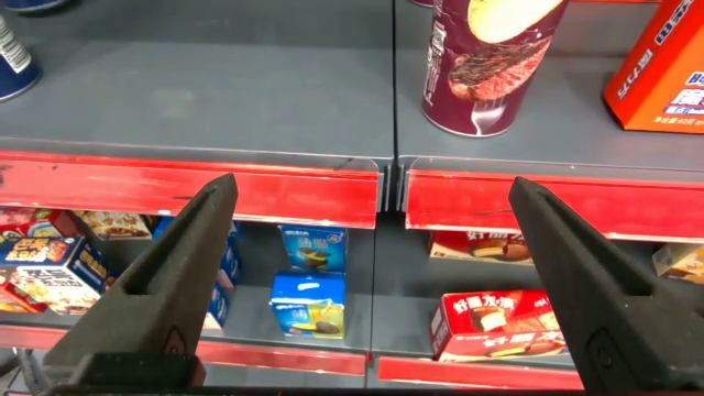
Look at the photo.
Q1. Who's farther from the camera here, the point at (305, 29) or the purple chips can at (483, 66)?
A1. The point at (305, 29).

Q2. camera to the point at (510, 287) distance pls
Report lengths in mm. A rough figure will do. Write numbers in words.
A2. Six hundred one millimetres.

Q3. what depth is the point at (607, 304) at
Report lengths in mm. A rough figure will do. Write numbers in words.
A3. Seventy-seven millimetres.

Q4. Is the point at (263, 262) nearer to the camera than the point at (211, 32), or the other way round?
A4. The point at (211, 32).

